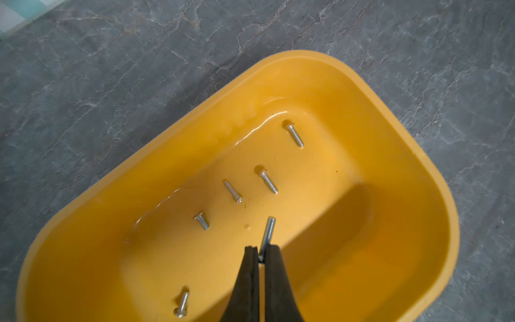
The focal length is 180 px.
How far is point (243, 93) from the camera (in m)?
0.126
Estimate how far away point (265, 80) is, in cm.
12.8
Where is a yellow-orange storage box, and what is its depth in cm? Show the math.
Position in the image: (412, 156)
Edges: (92, 186), (447, 186)
Size in the image = 447 - 92 = 355 px
Actual size ~ 21.6 cm
Distance = focal length * actual size / size in the image = 180 * 21.6 / 355 = 11.0 cm
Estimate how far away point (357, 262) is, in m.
0.149
